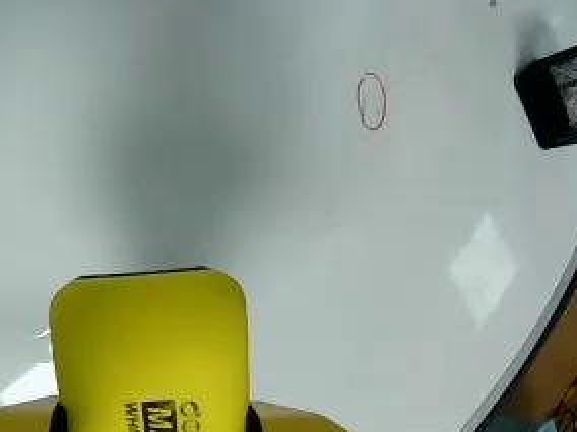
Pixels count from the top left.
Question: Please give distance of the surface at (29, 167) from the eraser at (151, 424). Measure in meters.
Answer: 0.175 m

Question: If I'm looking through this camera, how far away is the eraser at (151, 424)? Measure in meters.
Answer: 0.087 m

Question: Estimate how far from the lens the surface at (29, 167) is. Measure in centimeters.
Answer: 20.0 cm

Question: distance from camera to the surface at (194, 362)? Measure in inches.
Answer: 3.6 in

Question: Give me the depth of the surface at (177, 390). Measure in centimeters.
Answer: 9.0 cm

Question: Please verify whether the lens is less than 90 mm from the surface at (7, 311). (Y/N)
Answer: N

